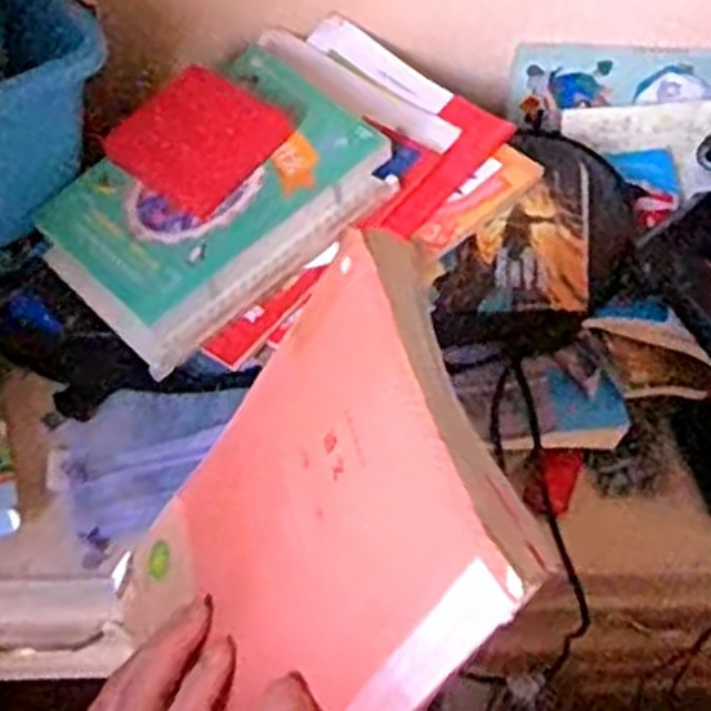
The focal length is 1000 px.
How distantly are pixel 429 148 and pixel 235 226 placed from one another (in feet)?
0.542

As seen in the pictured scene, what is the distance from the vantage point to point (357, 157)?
2.292ft

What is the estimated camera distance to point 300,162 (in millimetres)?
699

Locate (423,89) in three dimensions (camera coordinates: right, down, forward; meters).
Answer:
(0.053, -0.209, 0.766)

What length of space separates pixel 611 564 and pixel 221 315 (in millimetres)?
318

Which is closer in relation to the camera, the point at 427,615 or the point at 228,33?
the point at 427,615

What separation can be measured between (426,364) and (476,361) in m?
0.334

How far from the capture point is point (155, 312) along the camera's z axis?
0.653 metres

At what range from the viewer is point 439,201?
71.3 cm

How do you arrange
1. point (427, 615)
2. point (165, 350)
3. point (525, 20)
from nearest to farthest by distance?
point (427, 615), point (165, 350), point (525, 20)

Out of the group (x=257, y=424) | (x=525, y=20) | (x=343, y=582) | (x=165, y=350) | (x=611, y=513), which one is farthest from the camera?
(x=525, y=20)

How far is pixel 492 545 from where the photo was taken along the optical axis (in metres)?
0.314

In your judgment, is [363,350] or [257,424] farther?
[257,424]

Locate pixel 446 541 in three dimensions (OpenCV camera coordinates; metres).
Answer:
(0.030, 0.060, 0.328)

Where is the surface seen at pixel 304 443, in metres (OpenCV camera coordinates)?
(-0.021, 0.035, 0.413)

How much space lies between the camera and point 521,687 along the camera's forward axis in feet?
2.638

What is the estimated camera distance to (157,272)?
0.671 meters

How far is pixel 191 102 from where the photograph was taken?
0.734 m

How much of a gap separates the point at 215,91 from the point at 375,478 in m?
0.456

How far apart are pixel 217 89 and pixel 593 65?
312mm

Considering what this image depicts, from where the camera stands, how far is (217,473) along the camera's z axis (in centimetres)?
49.4

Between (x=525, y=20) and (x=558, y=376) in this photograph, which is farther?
(x=525, y=20)

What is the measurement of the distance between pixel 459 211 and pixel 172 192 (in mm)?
205
